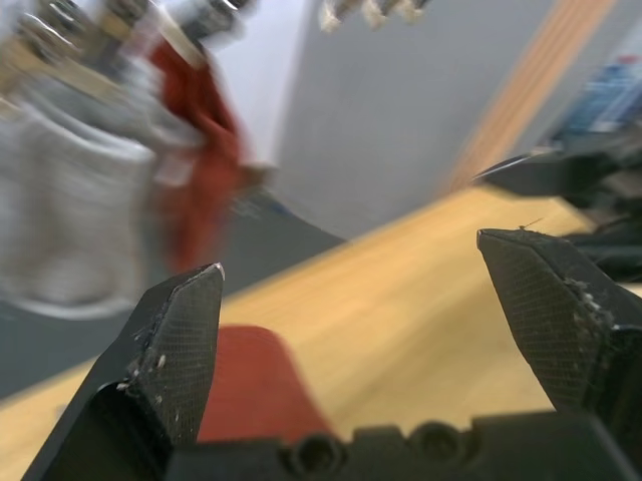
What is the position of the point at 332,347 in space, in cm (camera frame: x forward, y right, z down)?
(34.3, 0.7, 9.8)

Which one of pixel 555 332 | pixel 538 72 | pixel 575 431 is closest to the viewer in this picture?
pixel 575 431

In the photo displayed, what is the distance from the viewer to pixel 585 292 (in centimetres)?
6.6

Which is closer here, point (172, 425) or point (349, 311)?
point (172, 425)

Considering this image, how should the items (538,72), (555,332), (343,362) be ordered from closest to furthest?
(555,332)
(343,362)
(538,72)

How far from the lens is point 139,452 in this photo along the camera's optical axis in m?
0.062

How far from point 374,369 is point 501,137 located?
1.266 ft

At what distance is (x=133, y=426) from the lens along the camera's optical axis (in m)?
0.061

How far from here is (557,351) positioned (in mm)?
73

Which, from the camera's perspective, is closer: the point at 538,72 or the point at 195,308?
the point at 195,308

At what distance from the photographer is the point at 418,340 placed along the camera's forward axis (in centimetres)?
37.6

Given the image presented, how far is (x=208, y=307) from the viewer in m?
0.094

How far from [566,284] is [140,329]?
0.245 ft

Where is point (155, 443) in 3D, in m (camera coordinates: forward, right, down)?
(0.063, -0.028, 0.034)

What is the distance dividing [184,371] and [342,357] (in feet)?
0.922

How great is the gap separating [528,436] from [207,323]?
0.224 feet

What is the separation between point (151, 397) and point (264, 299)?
0.296m

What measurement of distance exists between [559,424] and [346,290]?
340 mm

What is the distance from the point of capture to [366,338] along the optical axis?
0.360 metres

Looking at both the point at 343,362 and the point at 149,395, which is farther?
the point at 343,362

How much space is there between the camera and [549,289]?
7.4cm

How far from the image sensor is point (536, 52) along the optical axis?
51.8 centimetres

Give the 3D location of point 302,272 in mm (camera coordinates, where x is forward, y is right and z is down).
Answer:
(390, -22, 37)
